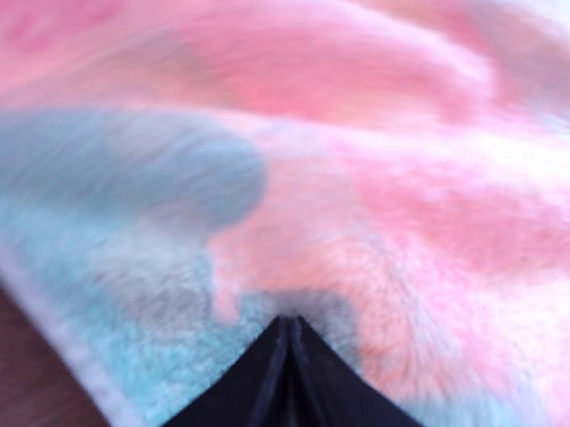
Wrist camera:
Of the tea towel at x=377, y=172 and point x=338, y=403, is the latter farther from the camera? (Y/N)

N.

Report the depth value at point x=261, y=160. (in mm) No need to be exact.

Roughly 134 millimeters.

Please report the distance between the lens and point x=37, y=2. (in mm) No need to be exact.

Roughly 132 millimeters.

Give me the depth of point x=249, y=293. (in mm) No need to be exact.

Roughly 126 millimeters.

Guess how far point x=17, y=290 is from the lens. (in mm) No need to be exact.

Roughly 119 millimeters.

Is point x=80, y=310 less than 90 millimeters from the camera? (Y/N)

N.

